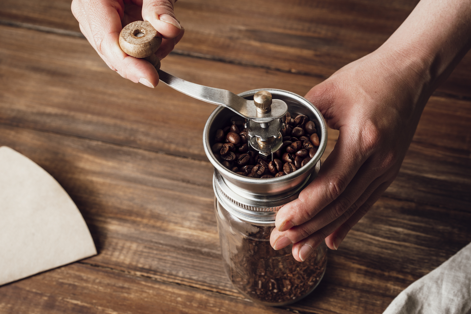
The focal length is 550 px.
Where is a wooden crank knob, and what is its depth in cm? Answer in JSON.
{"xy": [140, 39], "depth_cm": 31.3}
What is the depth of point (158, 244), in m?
0.476
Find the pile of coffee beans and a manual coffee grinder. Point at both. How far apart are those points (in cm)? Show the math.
Pile of coffee beans: at (282, 157), depth ~ 33.9 cm
Manual coffee grinder: at (249, 193), depth ~ 34.2 cm
Offset across the image ~ 3.0 cm
Depth offset = 34.2 - 33.9 = 0.3 cm
Straight-line distance = sqrt(offset across the image**2 + depth offset**2) = sqrt(3.0**2 + 0.3**2) = 3.0 cm
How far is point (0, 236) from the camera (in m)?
0.473
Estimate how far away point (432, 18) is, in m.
0.381
